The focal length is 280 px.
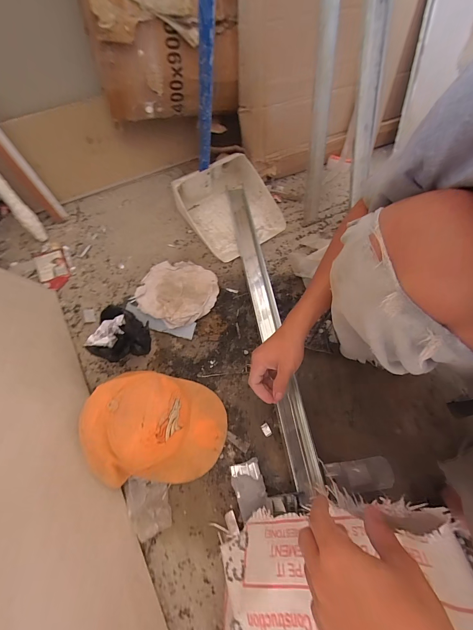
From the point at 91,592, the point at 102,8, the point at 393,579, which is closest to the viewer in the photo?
the point at 393,579

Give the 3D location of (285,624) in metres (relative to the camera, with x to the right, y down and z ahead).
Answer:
(0.059, 0.367, 0.340)

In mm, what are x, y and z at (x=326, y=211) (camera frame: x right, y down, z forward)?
(244, -279, 767)

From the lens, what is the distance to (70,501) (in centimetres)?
41.3

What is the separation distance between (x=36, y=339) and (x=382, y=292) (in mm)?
566

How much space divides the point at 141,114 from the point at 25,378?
59.9 cm

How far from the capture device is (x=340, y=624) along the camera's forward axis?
182 mm

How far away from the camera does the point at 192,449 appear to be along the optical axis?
1.647ft

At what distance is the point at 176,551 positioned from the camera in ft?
1.500

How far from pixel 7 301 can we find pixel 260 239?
21.51 inches

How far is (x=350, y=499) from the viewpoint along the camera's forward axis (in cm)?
44.0

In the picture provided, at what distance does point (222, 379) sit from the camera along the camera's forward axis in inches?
22.89

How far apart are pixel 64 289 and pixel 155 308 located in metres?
0.232

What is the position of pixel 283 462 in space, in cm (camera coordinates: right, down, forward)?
(8.5, 26.5, 51.2)

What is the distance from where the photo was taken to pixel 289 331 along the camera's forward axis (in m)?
0.441

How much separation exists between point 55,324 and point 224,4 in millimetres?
711

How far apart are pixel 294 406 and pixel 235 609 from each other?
28.5 cm

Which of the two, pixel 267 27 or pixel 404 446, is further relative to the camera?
pixel 267 27

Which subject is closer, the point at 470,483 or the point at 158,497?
the point at 470,483

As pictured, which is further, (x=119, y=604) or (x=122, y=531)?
(x=122, y=531)

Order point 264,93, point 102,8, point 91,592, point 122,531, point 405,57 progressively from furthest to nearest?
point 405,57, point 264,93, point 102,8, point 122,531, point 91,592

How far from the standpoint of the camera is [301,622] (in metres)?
0.336

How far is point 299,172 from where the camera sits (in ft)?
2.692
